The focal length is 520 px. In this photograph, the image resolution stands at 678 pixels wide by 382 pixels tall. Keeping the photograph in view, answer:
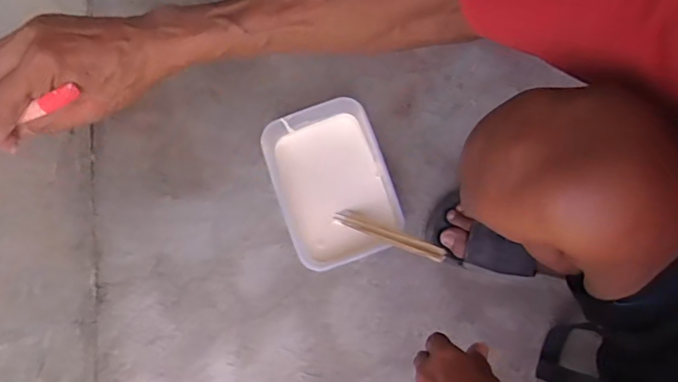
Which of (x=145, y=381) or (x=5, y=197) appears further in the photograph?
(x=145, y=381)

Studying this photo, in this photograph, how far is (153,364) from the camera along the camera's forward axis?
68.9cm

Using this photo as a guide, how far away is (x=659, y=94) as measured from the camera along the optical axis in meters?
0.309

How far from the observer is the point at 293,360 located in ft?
2.257

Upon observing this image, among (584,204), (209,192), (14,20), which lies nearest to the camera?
(584,204)

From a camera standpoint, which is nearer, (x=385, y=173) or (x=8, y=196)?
(x=8, y=196)

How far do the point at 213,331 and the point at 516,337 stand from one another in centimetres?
40.4

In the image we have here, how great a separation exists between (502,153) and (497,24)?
104 millimetres

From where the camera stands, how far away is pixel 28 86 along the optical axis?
33.2 cm

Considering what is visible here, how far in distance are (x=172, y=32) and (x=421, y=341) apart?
1.636ft

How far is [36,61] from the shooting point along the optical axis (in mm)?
326

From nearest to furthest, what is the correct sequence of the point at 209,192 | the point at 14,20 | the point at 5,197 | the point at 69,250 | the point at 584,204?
the point at 584,204
the point at 5,197
the point at 14,20
the point at 69,250
the point at 209,192

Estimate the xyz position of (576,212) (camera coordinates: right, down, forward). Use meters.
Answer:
(0.125, 0.011, 0.273)

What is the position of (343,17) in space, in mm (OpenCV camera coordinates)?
(3, -129, 385)

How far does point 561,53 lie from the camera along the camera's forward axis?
0.329 metres

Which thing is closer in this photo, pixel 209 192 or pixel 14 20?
pixel 14 20

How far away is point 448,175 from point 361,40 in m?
0.355

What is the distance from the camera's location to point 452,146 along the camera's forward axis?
72.1cm

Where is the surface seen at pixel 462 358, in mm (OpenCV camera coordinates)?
(93, 125, 388)

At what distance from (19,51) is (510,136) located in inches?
12.12

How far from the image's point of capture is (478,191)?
30.0cm

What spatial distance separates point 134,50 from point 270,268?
0.400 metres

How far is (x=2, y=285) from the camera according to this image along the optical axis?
0.505m
